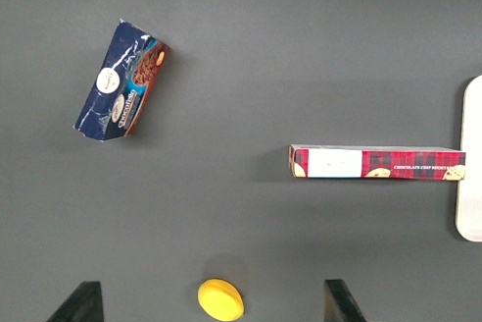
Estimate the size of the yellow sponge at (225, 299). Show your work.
Real size ~ 7.5 cm
Edge pixels: (197, 299), (243, 299)
Size in pixels = 243 - 197 = 46 px
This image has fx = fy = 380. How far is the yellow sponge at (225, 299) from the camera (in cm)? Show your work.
Depth = focal length * real size / size in pixels = 380 * 7.5 / 46 = 62.0 cm
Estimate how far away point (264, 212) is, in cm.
62.1
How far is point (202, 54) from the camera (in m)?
0.585
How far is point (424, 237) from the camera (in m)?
0.624
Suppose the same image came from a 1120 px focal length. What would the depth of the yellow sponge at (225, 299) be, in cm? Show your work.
Depth = focal length * real size / size in pixels = 1120 * 7.5 / 46 = 182.6 cm
